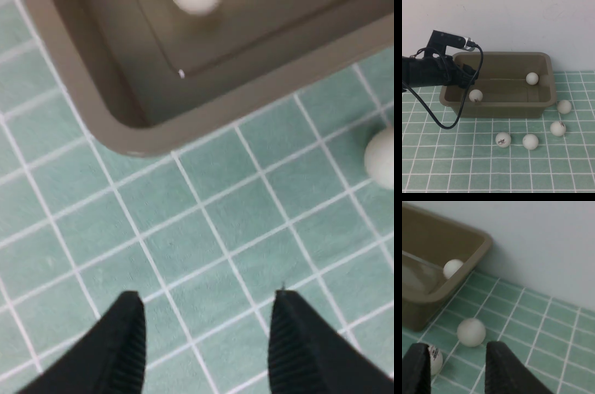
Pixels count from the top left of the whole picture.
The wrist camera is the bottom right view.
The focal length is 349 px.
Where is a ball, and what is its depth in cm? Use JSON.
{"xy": [436, 359], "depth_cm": 42.8}
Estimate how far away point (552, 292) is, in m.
0.611
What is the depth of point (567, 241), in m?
0.551
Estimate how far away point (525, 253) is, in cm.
59.4
